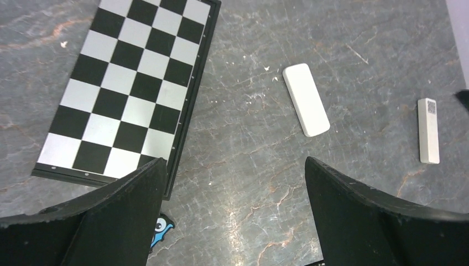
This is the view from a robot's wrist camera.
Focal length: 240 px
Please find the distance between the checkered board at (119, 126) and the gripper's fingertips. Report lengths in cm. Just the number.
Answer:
21.9
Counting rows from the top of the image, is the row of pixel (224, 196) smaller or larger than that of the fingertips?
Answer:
larger
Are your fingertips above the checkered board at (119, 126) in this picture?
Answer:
no
